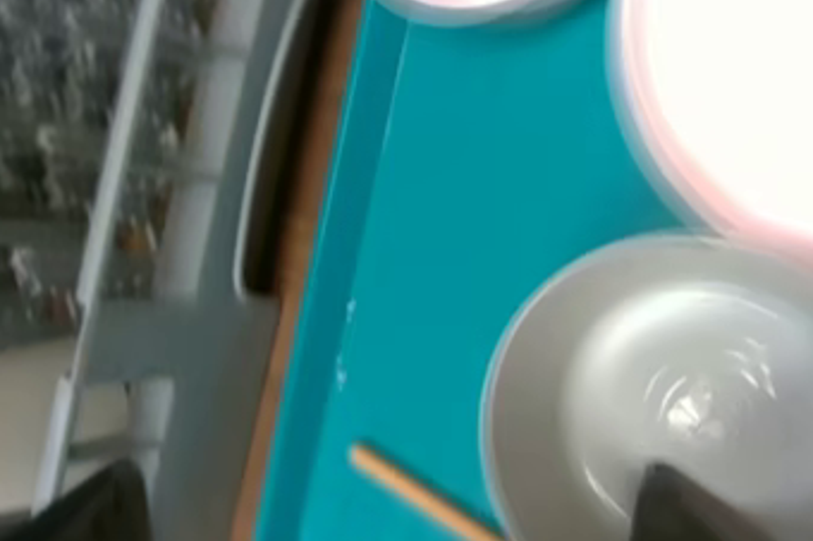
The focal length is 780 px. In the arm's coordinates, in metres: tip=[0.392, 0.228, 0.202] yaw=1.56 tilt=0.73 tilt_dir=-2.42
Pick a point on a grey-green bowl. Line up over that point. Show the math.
Grey-green bowl: at (730, 415)
Going straight down, the gripper lands at: (689, 367)
Offset right in the image ≈ 0.012 m
Offset up in the image ≈ -0.015 m
Image right, in the arm's axes = (cos(yaw), sin(yaw)) = (cos(1.56), sin(1.56)) = (0.011, 1.000)
Image up, in the arm's axes = (-sin(yaw), cos(yaw)) = (-1.000, 0.011)
Move = offset right × image right + offset up × image up = 0.012 × (0.011, 1.000) + (-0.015) × (-1.000, 0.011) = (0.015, 0.012) m
Target = tip + move = (0.392, 0.228) + (0.015, 0.012) = (0.407, 0.240) m
Distance to move = √(0.015² + 0.012²) = 0.019 m
Lined up to begin with (within 0.02 m)? 0.019 < 0.02, so yes
